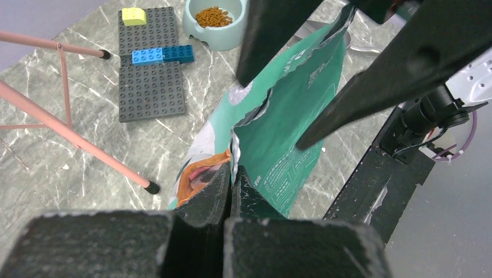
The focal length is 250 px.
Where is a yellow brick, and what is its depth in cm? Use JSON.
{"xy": [134, 14], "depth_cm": 55.4}
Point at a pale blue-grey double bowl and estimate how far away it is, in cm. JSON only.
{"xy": [223, 37], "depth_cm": 56.0}
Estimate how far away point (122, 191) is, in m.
0.458
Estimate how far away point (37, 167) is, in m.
0.463
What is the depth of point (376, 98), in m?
0.093
